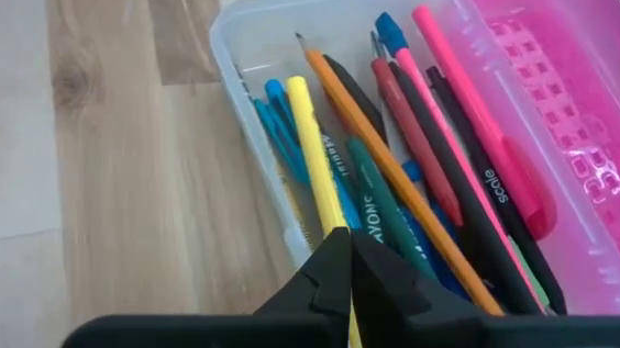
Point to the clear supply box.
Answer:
[251, 34]

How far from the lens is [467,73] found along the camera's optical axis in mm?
187

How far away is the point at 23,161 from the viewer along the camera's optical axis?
0.141 meters

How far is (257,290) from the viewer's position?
14.9 cm

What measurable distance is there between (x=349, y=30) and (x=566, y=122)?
15.8 cm

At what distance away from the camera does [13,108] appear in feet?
0.481

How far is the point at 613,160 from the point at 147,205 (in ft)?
0.906

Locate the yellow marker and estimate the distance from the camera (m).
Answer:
(313, 160), 0.146 m

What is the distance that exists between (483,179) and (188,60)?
15.9 centimetres

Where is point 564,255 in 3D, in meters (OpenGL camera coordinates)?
(0.124, -0.040, -0.170)

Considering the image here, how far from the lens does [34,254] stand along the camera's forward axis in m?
0.132

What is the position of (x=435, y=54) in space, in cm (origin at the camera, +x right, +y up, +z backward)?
(6.8, 6.4, -19.1)

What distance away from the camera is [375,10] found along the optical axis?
182 mm

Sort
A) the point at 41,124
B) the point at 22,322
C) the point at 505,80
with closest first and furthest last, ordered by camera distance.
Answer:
1. the point at 22,322
2. the point at 41,124
3. the point at 505,80

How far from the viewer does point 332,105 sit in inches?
6.73

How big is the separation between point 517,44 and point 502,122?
3.67 inches

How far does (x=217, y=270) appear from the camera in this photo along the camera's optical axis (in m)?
0.147

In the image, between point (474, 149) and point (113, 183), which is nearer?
point (113, 183)

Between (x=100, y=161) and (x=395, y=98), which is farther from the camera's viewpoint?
(x=395, y=98)
